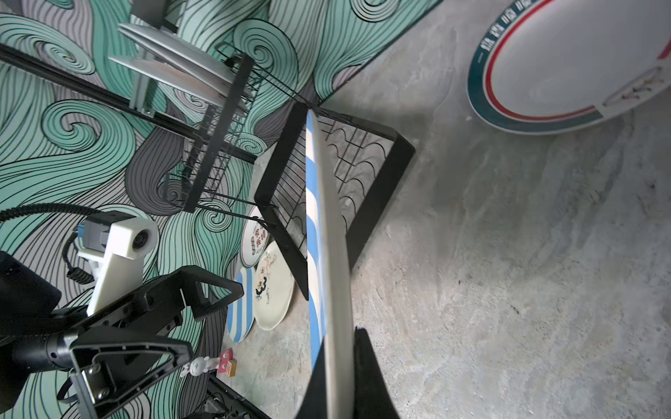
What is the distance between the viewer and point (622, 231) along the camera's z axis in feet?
0.676

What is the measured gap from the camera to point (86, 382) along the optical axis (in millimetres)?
176

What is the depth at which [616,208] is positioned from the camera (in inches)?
8.35

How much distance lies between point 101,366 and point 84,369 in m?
0.010

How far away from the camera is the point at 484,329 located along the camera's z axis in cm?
26.0

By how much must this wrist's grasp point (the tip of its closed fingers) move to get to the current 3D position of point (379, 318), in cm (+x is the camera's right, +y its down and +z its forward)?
(5.3, 10.8, 26.2)

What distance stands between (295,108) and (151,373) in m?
0.575

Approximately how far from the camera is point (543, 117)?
264mm

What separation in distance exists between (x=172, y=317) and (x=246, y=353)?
41.6 cm

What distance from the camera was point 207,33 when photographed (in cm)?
55.2

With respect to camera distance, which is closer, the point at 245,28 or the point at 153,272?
the point at 245,28

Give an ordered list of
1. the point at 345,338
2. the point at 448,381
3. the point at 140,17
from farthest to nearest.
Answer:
the point at 140,17, the point at 448,381, the point at 345,338

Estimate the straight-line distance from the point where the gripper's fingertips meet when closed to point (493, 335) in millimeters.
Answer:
239

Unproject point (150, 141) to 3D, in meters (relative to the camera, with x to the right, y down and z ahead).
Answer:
(-0.640, -0.198, 0.771)

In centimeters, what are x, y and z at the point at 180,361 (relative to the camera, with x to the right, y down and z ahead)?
(-13.7, 12.0, 19.5)

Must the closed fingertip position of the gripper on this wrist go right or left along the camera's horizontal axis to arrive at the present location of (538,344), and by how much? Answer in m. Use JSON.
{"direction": "right", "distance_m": 0.186}

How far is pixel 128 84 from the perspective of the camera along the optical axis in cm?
68.2

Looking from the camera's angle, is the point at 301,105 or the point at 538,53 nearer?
the point at 538,53

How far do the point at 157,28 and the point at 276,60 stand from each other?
0.274 meters

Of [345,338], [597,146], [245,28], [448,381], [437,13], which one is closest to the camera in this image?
[345,338]

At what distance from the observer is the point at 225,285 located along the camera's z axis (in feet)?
0.948

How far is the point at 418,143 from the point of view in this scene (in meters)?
0.386

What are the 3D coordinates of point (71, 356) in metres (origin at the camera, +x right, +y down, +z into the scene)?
(-0.199, 0.102, 0.171)

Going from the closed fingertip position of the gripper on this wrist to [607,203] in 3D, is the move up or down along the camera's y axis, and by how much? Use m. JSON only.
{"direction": "up", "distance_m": 0.053}

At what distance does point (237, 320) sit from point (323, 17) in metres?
0.767

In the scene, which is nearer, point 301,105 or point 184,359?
point 184,359

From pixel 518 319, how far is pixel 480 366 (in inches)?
2.48
